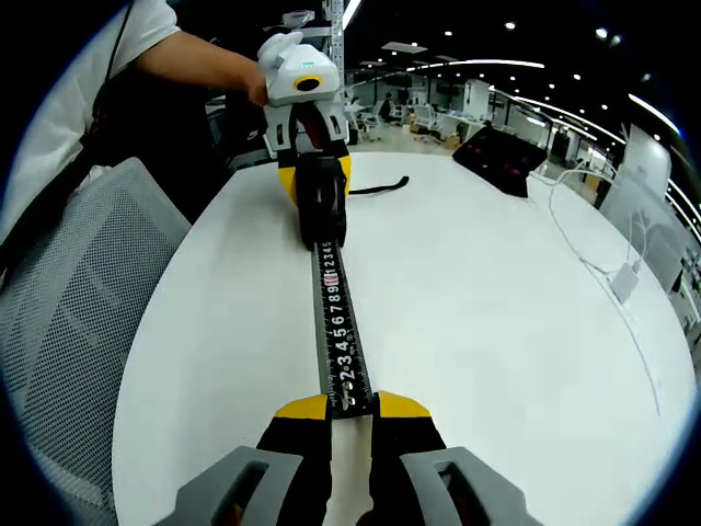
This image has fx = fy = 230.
Along the optical axis, the black strap at (380,186) is offset behind the spot at pixel (299,353) by 16.8 centimeters.
As for the spot at pixel (227,372) and the spot at pixel (521,308), the farther away is the spot at pixel (521,308).
The spot at pixel (299,391) lies at roughly 13.1 centimeters from the camera.
